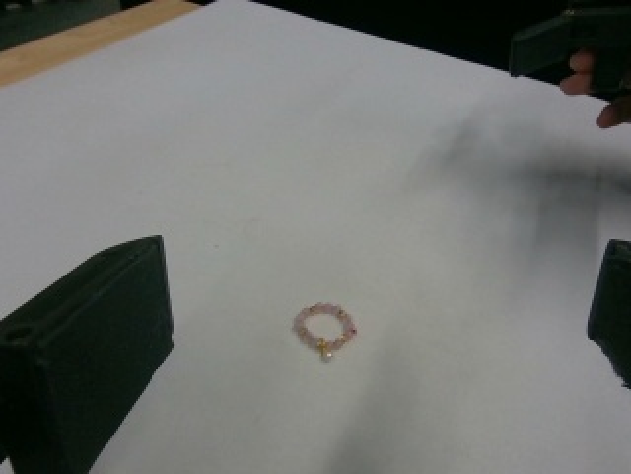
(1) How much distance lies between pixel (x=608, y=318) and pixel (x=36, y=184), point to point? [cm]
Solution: approx. 30.1 centimeters
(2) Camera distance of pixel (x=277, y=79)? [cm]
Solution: approx. 39.3 centimeters
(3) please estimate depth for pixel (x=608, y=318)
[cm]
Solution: approx. 7.6 centimeters
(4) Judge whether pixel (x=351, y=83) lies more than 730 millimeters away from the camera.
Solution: nope
